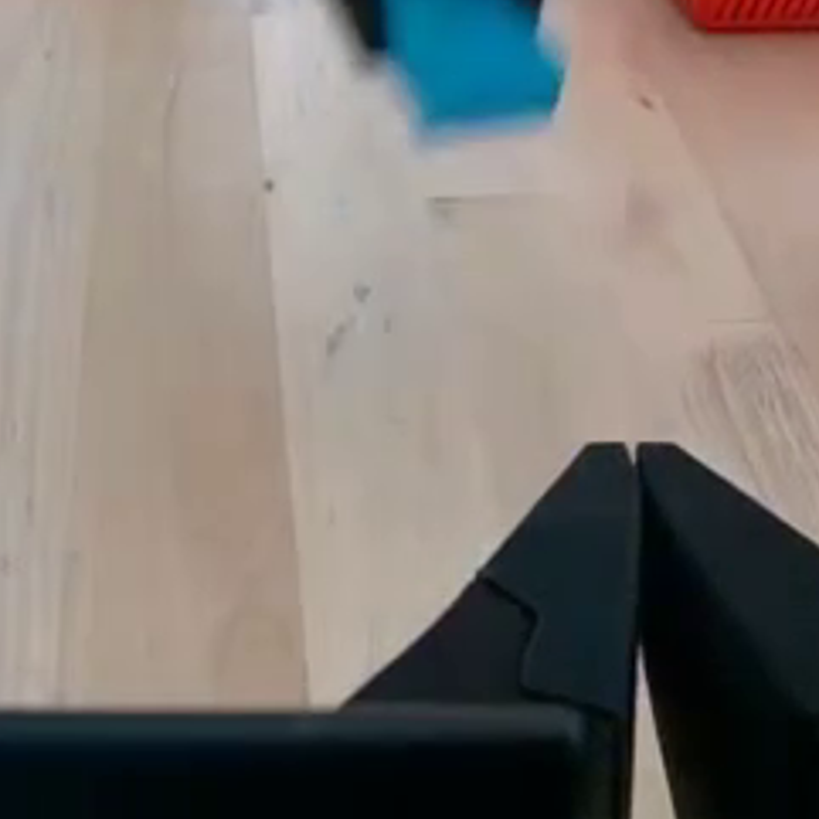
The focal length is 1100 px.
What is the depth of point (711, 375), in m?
0.30
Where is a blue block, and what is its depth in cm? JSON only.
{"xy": [474, 59], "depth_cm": 24.7}
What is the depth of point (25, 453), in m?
0.24
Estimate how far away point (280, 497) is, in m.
0.25
